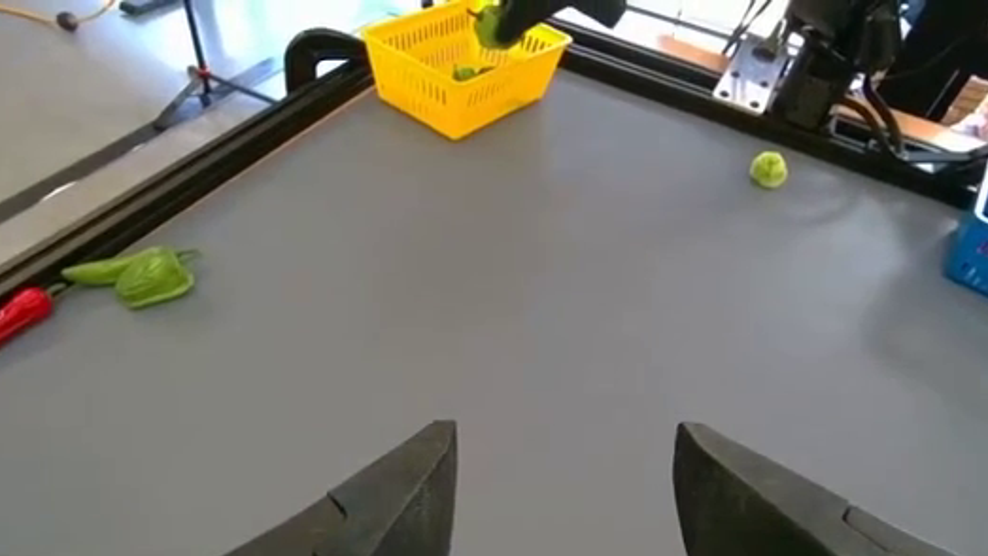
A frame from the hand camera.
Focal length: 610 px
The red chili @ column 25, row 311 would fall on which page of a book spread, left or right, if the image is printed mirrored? right
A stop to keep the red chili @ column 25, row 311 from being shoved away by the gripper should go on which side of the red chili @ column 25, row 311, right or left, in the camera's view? left
